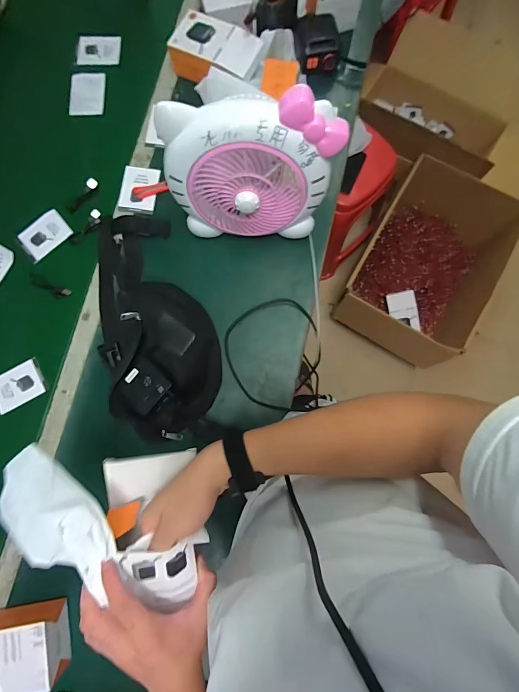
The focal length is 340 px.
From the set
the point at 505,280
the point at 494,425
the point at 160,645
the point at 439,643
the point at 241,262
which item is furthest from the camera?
the point at 505,280

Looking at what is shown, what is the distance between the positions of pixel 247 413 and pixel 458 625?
47.5 cm

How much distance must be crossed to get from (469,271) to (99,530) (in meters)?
1.562

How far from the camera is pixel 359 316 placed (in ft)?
4.094

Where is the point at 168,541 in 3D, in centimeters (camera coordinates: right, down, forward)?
(-8.7, 18.6, 32.3)

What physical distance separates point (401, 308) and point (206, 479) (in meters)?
1.227

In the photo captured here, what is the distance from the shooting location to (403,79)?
1445 millimetres

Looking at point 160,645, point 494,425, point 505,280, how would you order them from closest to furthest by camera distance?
point 494,425
point 160,645
point 505,280

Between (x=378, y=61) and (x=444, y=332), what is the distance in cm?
116.9

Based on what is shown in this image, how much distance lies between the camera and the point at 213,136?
459 millimetres

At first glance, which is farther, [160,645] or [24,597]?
[24,597]

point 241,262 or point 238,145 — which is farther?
point 241,262

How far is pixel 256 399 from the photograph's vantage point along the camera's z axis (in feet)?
2.049

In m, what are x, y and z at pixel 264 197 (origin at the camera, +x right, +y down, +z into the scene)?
(0.008, -0.237, 0.542)

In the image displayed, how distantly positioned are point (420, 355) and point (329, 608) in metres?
1.101

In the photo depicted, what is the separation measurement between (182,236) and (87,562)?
0.568 metres

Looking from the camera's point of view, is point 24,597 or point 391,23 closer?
point 24,597

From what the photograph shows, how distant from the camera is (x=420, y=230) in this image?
1.408m

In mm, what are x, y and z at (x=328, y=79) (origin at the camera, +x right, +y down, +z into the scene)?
(156, -598, 764)

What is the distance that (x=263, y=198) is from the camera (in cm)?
54.3

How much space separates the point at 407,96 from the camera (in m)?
1.467

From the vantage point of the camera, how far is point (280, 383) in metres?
0.634

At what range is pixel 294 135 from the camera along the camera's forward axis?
0.459 metres
